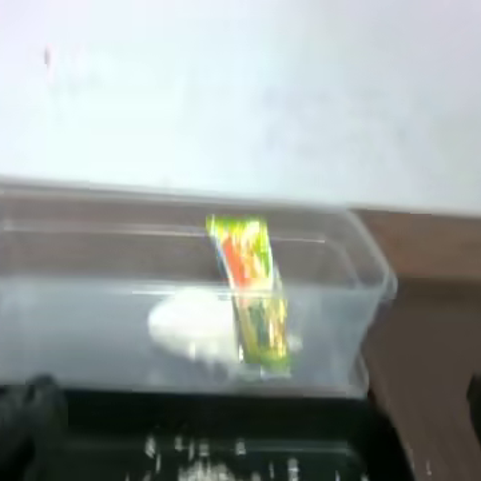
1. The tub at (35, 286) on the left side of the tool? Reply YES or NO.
YES.
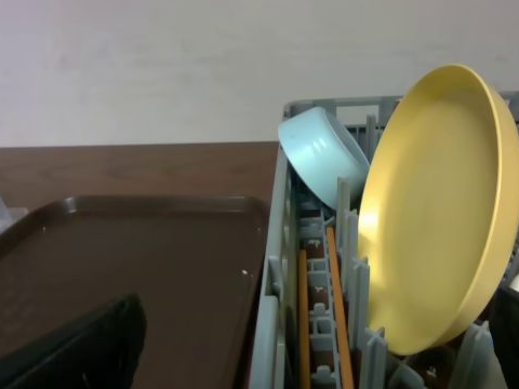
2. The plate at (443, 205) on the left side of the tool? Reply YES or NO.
NO.
